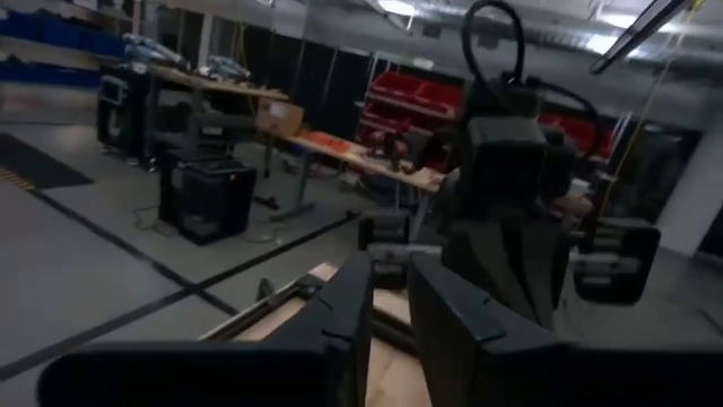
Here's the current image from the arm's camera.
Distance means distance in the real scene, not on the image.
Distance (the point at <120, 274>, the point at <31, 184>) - 4.8 ft
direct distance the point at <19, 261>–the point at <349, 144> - 7.9 ft
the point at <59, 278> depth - 6.4 ft
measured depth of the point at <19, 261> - 6.5 ft
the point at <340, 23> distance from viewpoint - 15.7 ft
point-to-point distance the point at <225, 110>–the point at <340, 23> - 6.6 ft
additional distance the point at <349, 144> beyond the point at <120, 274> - 4.2 ft
